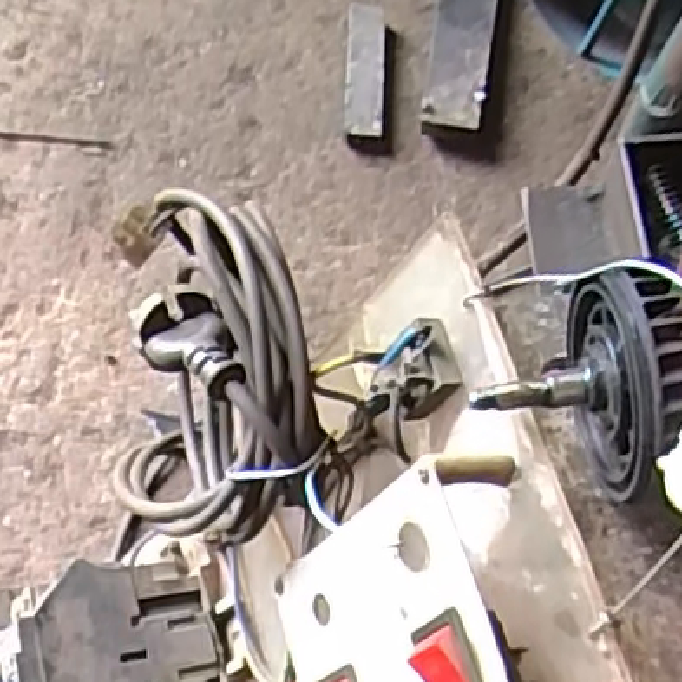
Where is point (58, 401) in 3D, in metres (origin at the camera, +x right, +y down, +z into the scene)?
(-0.191, 0.041, 0.692)

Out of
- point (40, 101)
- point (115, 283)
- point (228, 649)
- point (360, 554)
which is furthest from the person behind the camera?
point (40, 101)

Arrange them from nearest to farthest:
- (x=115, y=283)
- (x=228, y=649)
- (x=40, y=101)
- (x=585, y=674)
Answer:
(x=585, y=674) → (x=228, y=649) → (x=115, y=283) → (x=40, y=101)

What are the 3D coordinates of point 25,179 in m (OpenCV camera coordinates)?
(-0.232, -0.119, 0.758)

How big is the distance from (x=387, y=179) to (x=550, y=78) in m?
0.16

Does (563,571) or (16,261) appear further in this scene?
(16,261)

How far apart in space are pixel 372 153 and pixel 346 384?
413mm

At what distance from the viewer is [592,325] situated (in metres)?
0.34

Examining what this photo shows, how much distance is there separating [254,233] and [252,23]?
483 mm

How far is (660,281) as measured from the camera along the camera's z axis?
30.8 cm

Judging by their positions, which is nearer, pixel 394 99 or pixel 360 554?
pixel 360 554

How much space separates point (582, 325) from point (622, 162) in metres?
0.11

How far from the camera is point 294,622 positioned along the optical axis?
402mm

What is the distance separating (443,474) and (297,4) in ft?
1.95

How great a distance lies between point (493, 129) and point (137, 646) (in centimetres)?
46.4

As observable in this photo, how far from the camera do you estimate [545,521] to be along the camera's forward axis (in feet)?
1.08

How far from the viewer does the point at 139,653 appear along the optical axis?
487 millimetres

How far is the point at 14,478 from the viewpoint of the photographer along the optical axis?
2.191 ft

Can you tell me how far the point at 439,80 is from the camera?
774 mm

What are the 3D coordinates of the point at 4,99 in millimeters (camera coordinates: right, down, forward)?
(-256, -184, 786)

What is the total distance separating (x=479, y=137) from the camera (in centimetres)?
76.4

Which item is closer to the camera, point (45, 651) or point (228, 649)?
point (45, 651)

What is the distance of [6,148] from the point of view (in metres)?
0.77
